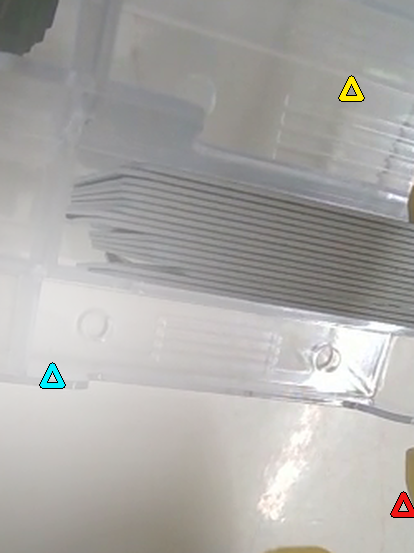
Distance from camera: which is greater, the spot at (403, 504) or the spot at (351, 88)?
the spot at (403, 504)
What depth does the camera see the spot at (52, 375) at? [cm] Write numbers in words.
fifteen centimetres
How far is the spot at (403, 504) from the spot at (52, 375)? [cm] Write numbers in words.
eleven centimetres
